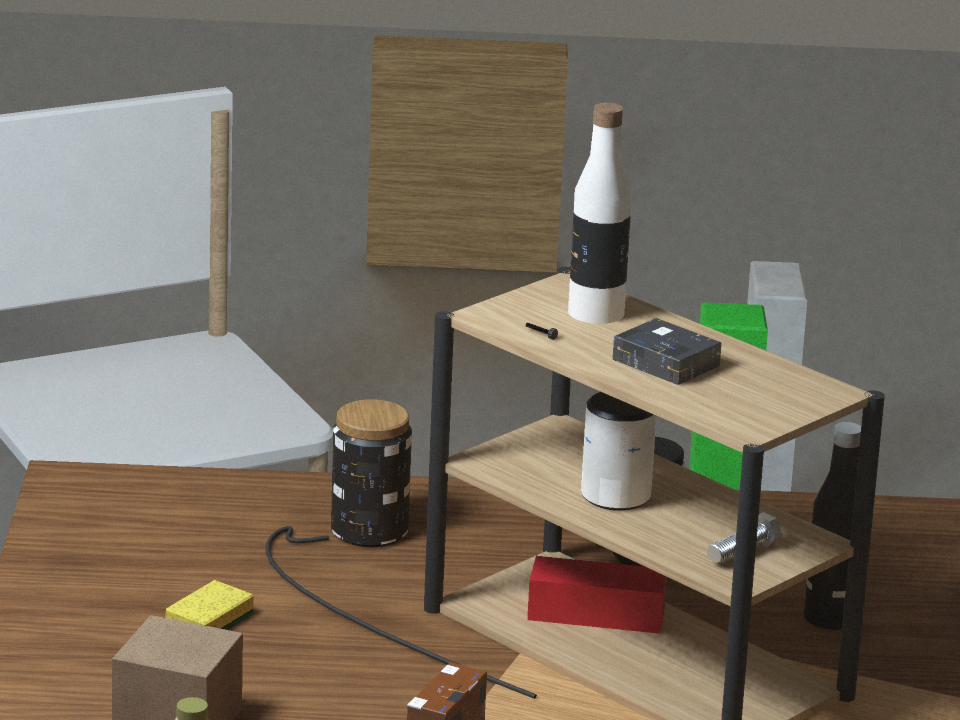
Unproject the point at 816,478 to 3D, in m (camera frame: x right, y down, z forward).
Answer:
(0.580, 0.204, 5.839)

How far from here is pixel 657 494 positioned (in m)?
3.598

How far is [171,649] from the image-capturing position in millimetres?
3435

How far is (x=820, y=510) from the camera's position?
144.73 inches

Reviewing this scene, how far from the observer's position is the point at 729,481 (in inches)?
190.85

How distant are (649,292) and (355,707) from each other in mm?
3110

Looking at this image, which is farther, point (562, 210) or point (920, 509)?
point (562, 210)

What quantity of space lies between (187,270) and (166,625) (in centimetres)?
167.1

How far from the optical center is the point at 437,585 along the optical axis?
3.702m

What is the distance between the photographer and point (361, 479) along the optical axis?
381.6 cm

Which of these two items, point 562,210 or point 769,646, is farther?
point 562,210

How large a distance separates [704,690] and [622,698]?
3.51 inches

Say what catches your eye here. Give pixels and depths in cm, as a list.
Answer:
- block [596,594]: 366.5 cm
- jar [371,473]: 381.1 cm

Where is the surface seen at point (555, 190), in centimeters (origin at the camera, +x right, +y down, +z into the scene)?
(14.6, -32.8, 655.5)

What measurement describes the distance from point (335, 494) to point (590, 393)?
230.4 cm

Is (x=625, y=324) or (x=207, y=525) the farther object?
(x=207, y=525)

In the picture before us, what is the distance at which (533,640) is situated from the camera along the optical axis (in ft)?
11.969

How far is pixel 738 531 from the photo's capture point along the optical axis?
131.69 inches
